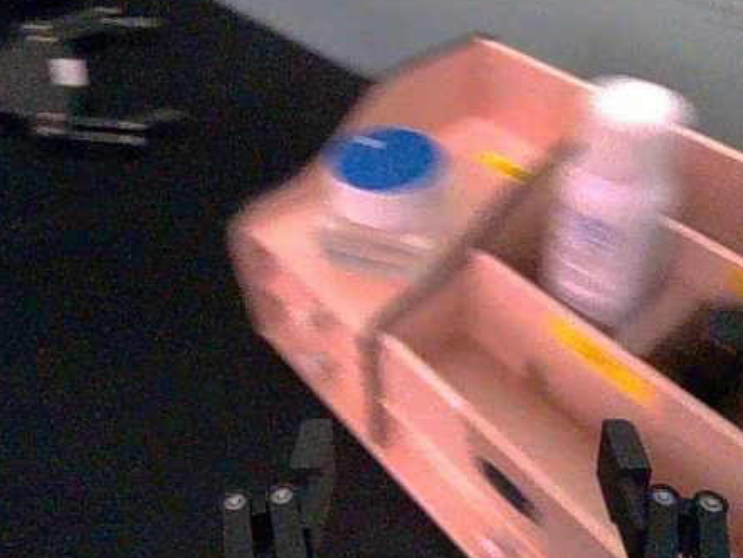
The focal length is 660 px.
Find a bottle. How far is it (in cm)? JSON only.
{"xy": [602, 256], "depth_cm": 26.5}
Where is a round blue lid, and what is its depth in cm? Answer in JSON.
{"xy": [382, 158], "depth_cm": 30.4}
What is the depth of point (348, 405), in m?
0.357
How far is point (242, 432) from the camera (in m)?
0.355
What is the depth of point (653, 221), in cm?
25.5
